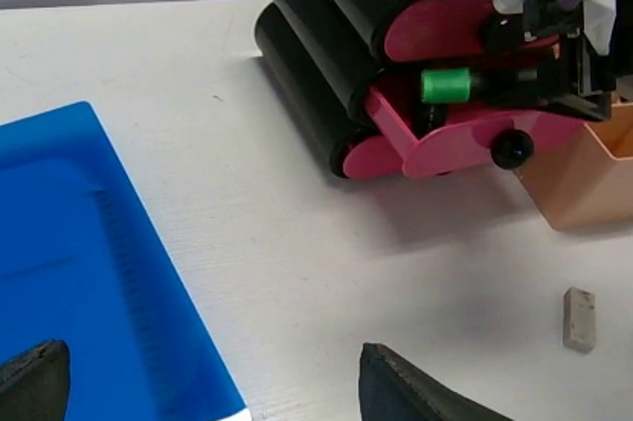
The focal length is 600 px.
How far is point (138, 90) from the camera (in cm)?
57.9
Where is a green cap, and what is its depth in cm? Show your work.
Pixel: (443, 84)
Opposite edges: (421, 86), (470, 86)
Span in the image = 470 − 421 = 49 px
True span ≈ 3.5 cm
Distance from the camera = focal length × true span / span in the image = 600 × 3.5 / 49 = 42.9 cm
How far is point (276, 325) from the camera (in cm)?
45.1
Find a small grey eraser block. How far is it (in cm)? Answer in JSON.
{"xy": [577, 301], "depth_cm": 48.5}
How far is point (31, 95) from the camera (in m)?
0.558
